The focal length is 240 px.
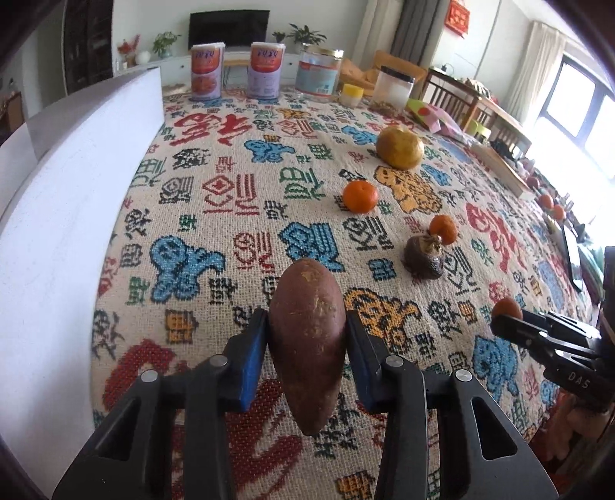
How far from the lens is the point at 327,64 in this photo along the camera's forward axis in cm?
35.3

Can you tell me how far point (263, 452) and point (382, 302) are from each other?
0.423 ft

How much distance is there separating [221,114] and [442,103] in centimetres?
228.4

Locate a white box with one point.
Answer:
(77, 215)

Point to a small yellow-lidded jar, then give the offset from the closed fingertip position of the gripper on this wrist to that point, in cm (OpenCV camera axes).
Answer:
(351, 94), offset (10.1, -37.9, 29.0)

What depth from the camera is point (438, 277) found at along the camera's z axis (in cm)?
17.8

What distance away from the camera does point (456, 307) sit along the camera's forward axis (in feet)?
0.566

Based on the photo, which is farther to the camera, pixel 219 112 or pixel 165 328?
pixel 219 112

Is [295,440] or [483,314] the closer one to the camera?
[295,440]

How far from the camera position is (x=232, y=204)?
0.655ft

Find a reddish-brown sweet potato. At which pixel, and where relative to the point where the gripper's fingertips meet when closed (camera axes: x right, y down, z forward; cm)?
(308, 342), offset (0.2, 0.1, -4.0)

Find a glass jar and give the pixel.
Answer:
[318, 69]

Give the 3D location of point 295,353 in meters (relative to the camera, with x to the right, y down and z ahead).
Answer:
(-0.004, 0.040, 0.090)

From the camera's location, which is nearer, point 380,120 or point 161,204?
point 161,204

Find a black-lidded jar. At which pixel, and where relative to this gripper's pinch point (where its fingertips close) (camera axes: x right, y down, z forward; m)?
(394, 87), offset (0.202, -0.409, 0.275)

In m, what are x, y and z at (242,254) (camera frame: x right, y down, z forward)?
(-0.046, 0.000, 0.170)

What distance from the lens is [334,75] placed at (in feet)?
1.238

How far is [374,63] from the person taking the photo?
1771 millimetres

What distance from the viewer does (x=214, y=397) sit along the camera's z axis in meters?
0.056

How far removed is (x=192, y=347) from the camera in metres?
0.124

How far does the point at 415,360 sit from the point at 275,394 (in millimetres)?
97

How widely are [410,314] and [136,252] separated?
217 millimetres
